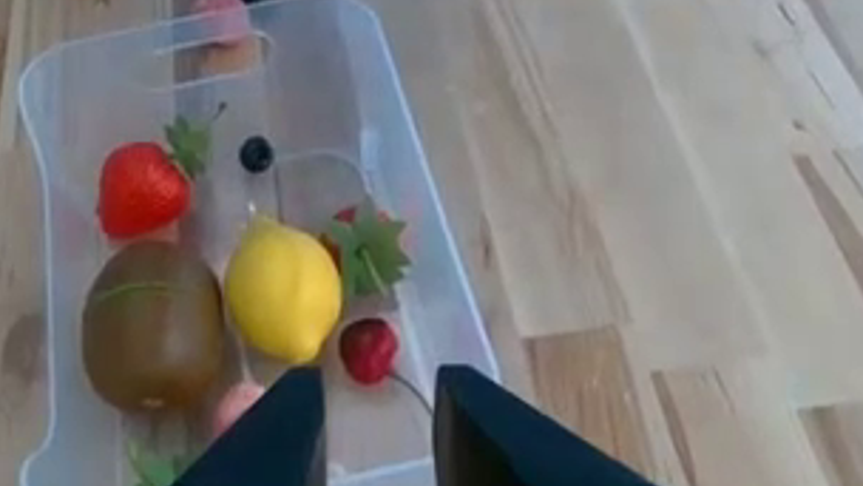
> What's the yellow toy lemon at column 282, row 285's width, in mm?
44 millimetres
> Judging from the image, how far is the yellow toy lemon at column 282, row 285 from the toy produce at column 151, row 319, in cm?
4.8 centimetres
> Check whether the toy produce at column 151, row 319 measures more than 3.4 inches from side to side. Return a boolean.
false
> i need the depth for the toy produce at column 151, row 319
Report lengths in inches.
12.9 inches
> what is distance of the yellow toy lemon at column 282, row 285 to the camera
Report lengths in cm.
32.8 centimetres
